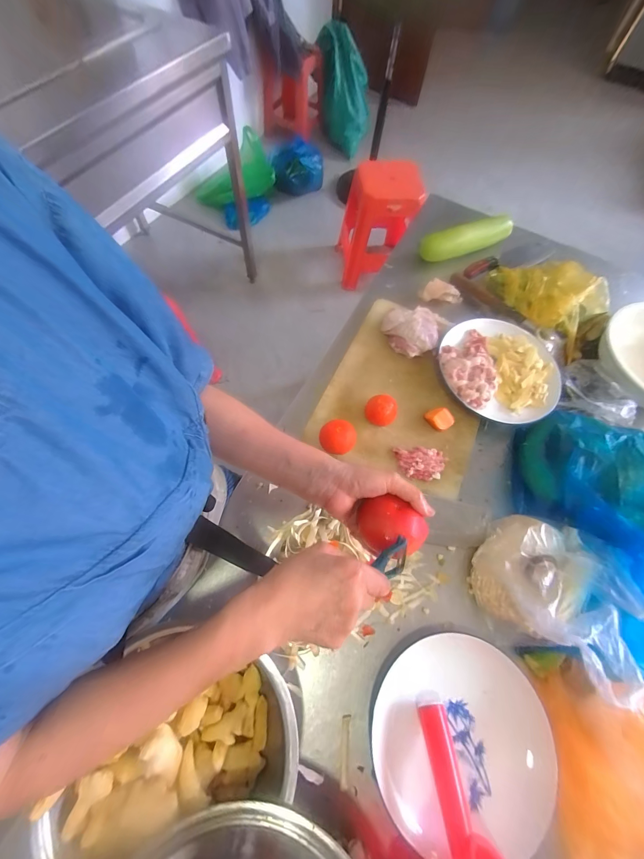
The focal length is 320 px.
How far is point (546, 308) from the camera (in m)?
0.677
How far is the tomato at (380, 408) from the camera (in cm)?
60.6
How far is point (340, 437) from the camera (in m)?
0.558
